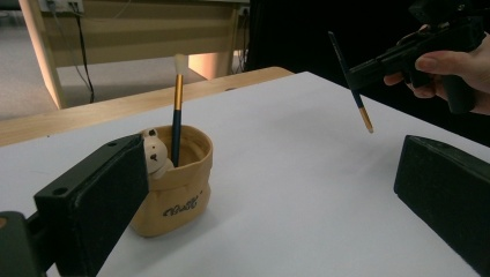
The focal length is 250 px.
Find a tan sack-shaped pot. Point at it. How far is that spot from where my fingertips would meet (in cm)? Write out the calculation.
Where the fingertips would meet: pixel (266, 142), depth ≈ 11.2 cm
Tan sack-shaped pot: pixel (173, 204), depth ≈ 21.4 cm
Forward = object depth - fingertip depth = 21.4 - 11.2 = 10.2 cm
Right of the fingertips ≈ -7.0 cm
Down from the fingertips ≈ 5.5 cm
Straight-line distance = sqrt(forward^2 + right^2 + down^2) = sqrt(10.2^2 + (-7.0)^2 + 5.5^2) = 13.5 cm
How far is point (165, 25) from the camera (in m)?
1.53
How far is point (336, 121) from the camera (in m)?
0.47
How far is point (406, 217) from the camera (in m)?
0.30
